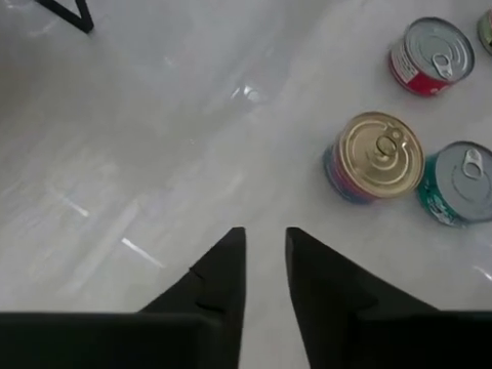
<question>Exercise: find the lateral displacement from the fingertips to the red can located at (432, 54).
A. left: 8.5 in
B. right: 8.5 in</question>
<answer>B</answer>
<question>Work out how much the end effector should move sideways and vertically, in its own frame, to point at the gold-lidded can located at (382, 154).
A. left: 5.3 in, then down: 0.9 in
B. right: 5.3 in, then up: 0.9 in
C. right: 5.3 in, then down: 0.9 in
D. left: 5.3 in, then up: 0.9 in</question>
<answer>C</answer>
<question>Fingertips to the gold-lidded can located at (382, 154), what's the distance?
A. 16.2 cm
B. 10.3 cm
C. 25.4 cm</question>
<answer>C</answer>
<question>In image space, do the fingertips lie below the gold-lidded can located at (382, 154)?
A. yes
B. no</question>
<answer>A</answer>
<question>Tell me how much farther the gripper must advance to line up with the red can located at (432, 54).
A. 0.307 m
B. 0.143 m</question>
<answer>A</answer>
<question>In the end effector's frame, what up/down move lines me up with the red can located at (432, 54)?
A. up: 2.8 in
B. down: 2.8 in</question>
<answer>A</answer>
